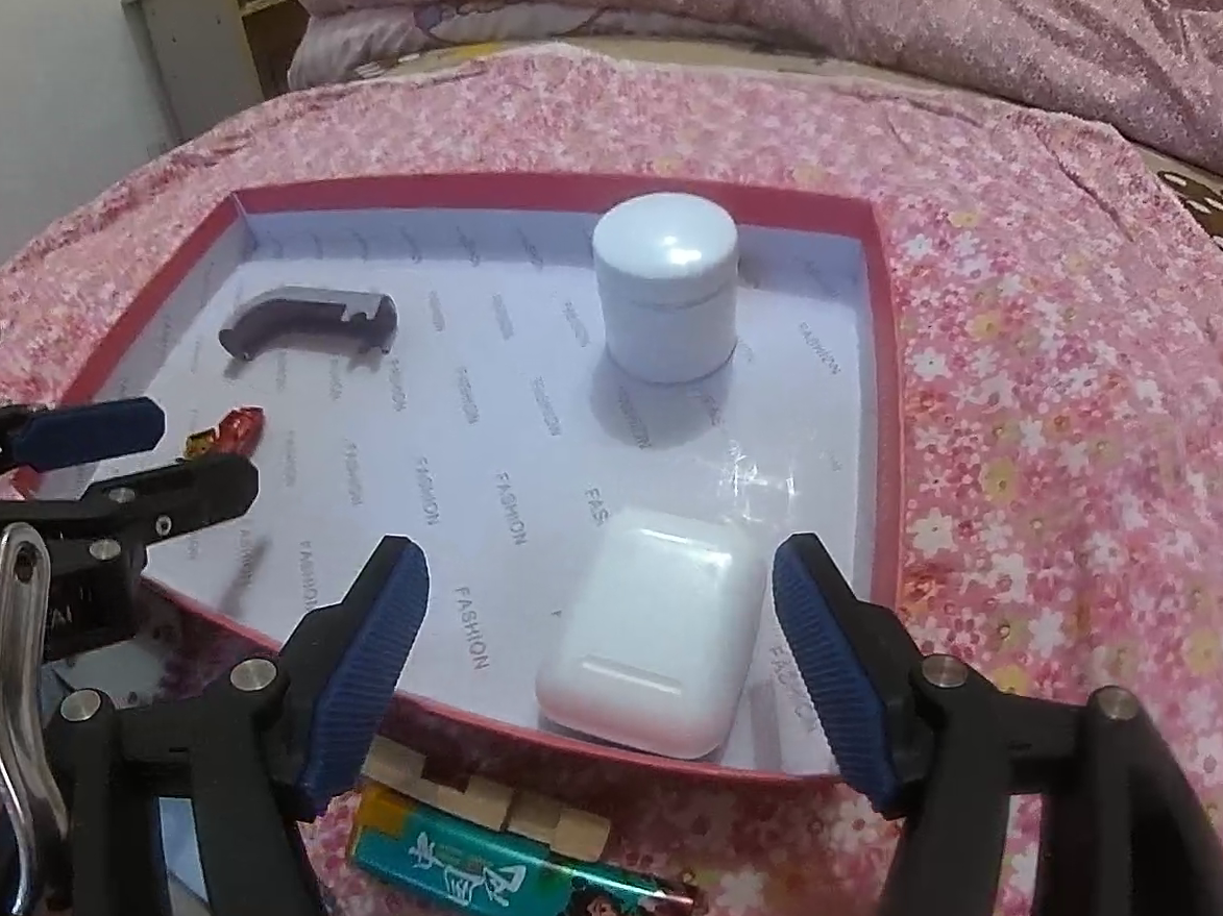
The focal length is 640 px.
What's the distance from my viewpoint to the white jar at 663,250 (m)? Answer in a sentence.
The estimated depth of the white jar at 663,250 from the camera is 0.168 metres.
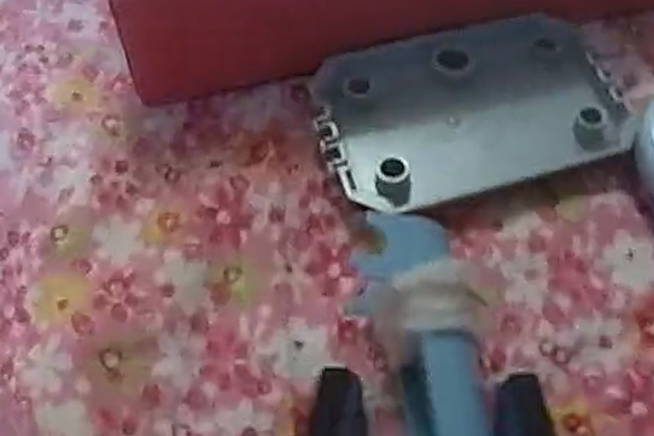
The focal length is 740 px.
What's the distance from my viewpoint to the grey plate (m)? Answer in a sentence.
The estimated depth of the grey plate from the camera is 0.158 metres.
